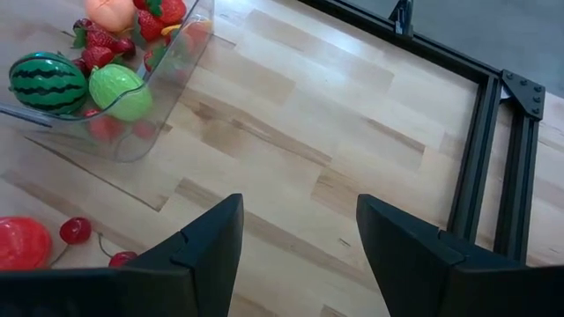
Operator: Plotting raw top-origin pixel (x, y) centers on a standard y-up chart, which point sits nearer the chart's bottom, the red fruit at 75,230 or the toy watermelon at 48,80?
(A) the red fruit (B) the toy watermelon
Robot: (B) the toy watermelon
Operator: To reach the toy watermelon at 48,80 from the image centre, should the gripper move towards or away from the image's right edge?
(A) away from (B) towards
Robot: (A) away from
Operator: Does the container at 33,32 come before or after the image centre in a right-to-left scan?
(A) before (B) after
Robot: (B) after
